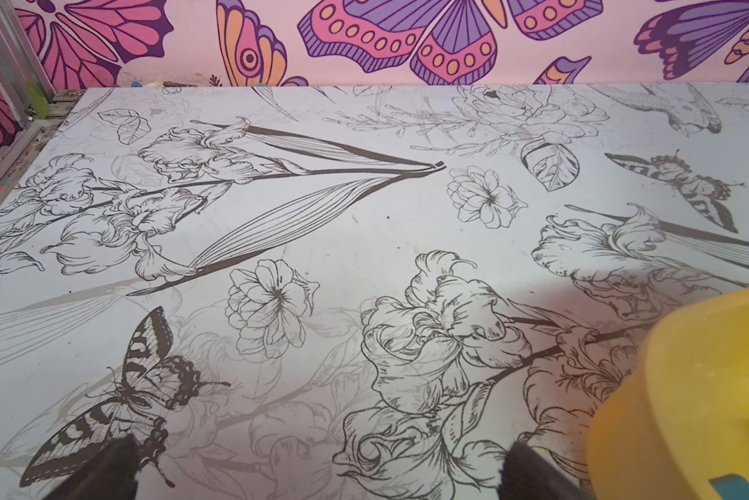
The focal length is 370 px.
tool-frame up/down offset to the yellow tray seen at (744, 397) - Down: 5 cm
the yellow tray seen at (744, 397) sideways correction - Right: 20 cm
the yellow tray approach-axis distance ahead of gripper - 7 cm
